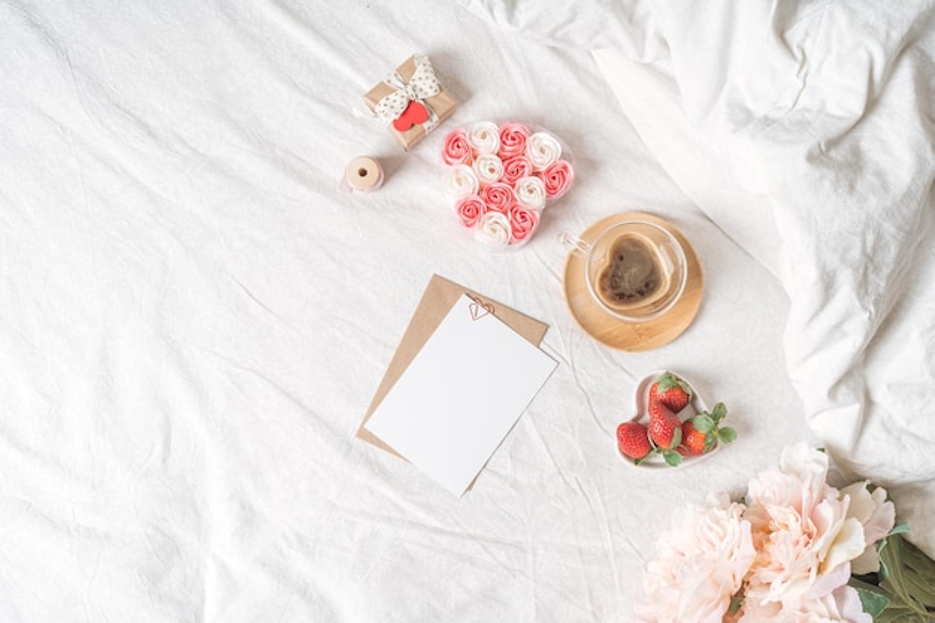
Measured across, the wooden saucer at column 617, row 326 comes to five inches.
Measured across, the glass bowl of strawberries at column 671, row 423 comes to four inches.
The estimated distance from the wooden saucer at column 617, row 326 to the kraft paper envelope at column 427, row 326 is seven inches.
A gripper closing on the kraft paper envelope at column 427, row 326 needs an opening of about four inches.
